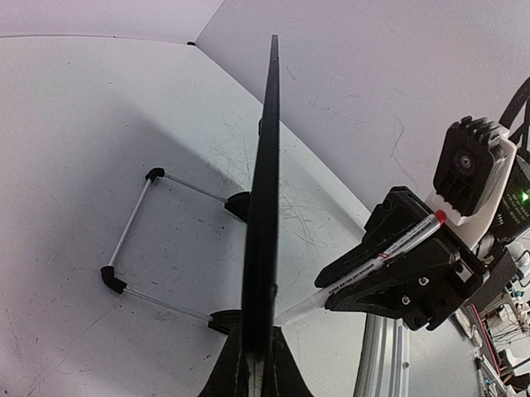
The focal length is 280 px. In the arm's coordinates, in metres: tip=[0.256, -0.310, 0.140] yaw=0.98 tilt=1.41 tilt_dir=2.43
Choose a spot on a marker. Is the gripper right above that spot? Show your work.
Marker: at (420, 231)
Going straight down, the gripper lands at: (145, 388)
Error right in the image ≈ 0.087 m
Error up in the image ≈ 0.064 m
Image right, in the arm's axes = (cos(yaw), sin(yaw)) = (cos(0.98), sin(0.98)) = (0.557, 0.830)
Image up, in the arm's axes = (-sin(yaw), cos(yaw)) = (-0.830, 0.557)
Move = error right * image right + error up * image up = 0.087 * (0.557, 0.830) + 0.064 * (-0.830, 0.557) = (-0.005, 0.108) m
Target = tip + move = (0.256, -0.310) + (-0.005, 0.108) = (0.251, -0.202) m
Distance to move = sqrt((-0.005)^2 + 0.108^2) = 0.108 m
Lined up (within 0.02 m)? 0.108 >= 0.02, so no
